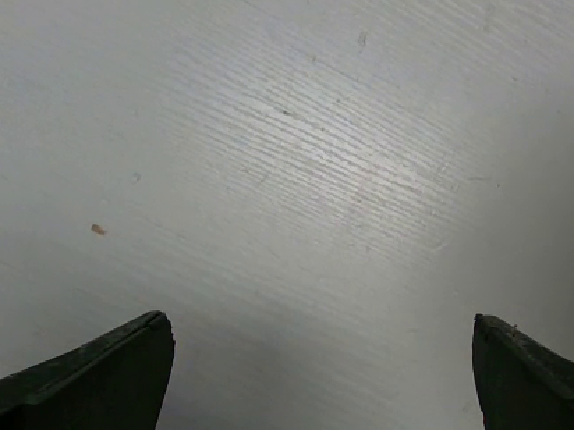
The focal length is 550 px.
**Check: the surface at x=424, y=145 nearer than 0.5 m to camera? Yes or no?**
Yes.

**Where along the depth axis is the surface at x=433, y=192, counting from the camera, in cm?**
Maybe 26.6 cm.

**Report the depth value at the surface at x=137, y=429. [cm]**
The depth is 12.4 cm.

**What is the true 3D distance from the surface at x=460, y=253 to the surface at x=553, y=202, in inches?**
Around 2.2 in.

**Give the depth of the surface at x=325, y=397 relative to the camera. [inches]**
Roughly 10.3 in from the viewpoint.

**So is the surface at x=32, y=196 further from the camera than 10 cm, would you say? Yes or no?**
Yes.

